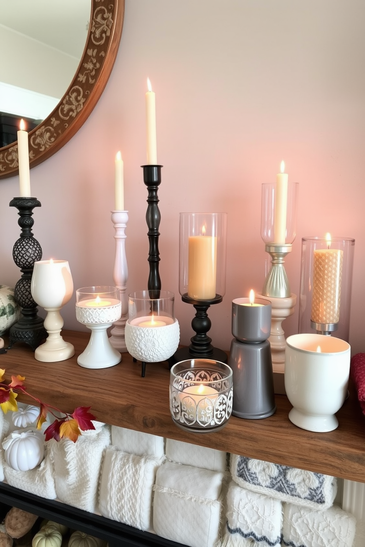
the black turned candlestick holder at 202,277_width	9.0 cm
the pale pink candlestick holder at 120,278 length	32.0 cm
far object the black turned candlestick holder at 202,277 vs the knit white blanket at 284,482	the black turned candlestick holder
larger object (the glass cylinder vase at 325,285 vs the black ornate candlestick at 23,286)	the black ornate candlestick
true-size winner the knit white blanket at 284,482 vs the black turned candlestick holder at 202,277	the black turned candlestick holder
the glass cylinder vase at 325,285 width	9.2 cm
